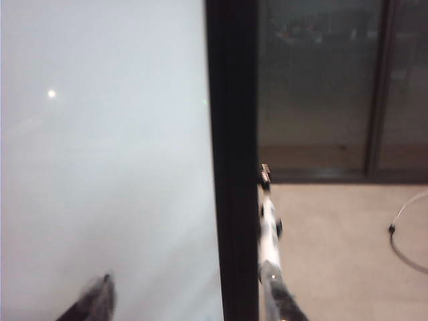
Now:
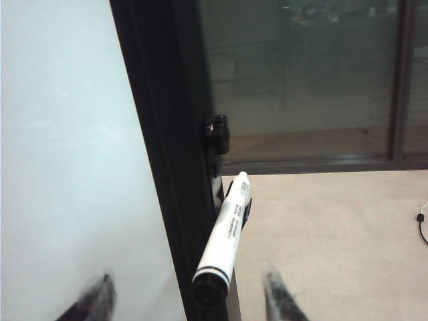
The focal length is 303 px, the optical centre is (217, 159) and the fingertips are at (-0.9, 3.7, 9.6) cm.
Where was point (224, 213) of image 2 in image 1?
[267, 231]
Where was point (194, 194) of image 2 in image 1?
[246, 216]
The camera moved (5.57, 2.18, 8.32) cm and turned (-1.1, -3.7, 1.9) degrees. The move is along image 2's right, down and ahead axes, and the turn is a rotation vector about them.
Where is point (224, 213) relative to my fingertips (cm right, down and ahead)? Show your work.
Same point in image 1: (267, 231)
Lens distortion: small
Corrected for the turn = (267, 231) rotated by (1.1, 3.7, -1.9) degrees = (289, 224)
Shift in x = 289 − 224 = 65 px
Pixels from centre = 289 − 217 = 72 px
Depth = (focal length × move right − pixels from centre × move ahead) / shift = (303 × 5.57 − 72 × 8.32) / 65 = (1687.71 − 599.04) / 65 = 1088.67 / 65 = 16.7 cm
Right of the camera = (x − centre x) × depth / focal length = (224 − 217) × 16.7 / 303 = 0.4 cm
Down from the camera = (y − centre y) × depth / focal length = (213 − 159) × 16.7 / 303 = 3.0 cm
From the fingertips = (right, down, depth) − fingertips = (0.4, 3.0, 16.7) − (-0.9, 3.7, 9.6) = (1.3, -0.7, 7.1) cm
Between the fingers? no
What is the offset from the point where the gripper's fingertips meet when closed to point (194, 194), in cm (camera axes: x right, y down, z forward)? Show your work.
Same point in image 1: (246, 216)
Lens distortion: small
Corrected for the turn = (246, 216) rotated by (1.1, 3.7, -1.9) degrees = (268, 209)
Shift in x = 268 − 194 = 74 px
Pixels from centre = 268 − 217 = 51 px
Depth = (focal length × move right − pixels from centre × move ahead) / shift = (303 × 5.57 − 51 × 8.32) / 74 = (1687.71 − 424.32) / 74 = 1263.39 / 74 = 17.1 cm
Right of the camera = (x − centre x) × depth / focal length = (194 − 217) × 17.1 / 303 = -1.3 cm
Down from the camera = (y − centre y) × depth / focal length = (194 − 159) × 17.1 / 303 = 2.0 cm
From the fingertips = (right, down, depth) − fingertips = (-1.3, 2.0, 17.1) − (-0.9, 3.7, 9.6) = (-0.4, -1.7, 7.5) cm
Between the fingers? no
